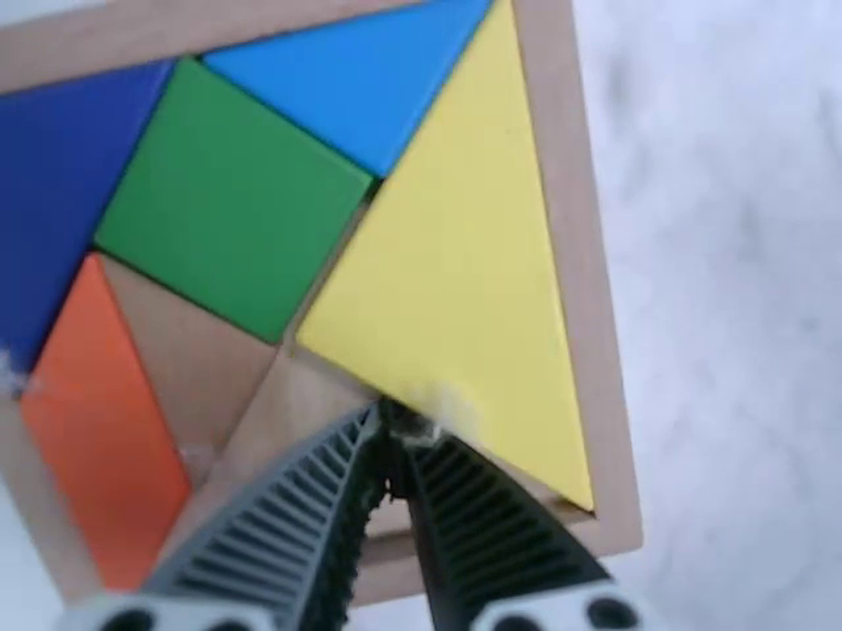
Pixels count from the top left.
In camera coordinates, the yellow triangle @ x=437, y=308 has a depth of four inches.
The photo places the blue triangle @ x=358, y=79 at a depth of four inches.
